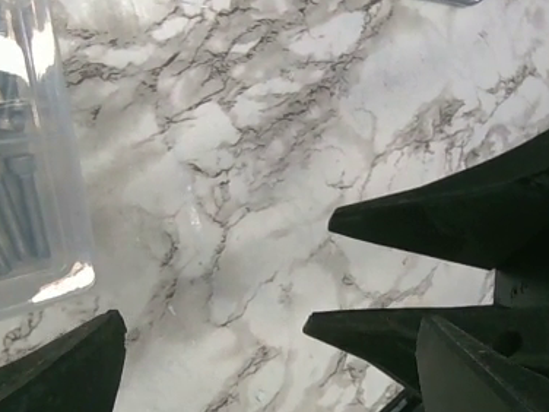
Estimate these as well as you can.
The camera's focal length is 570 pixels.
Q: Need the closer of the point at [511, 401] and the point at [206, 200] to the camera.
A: point at [511, 401]
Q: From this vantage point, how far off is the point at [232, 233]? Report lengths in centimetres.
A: 34.7
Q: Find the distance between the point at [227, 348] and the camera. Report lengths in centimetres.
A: 34.9
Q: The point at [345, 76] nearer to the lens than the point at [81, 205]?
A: No
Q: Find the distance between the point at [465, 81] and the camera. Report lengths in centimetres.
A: 50.6
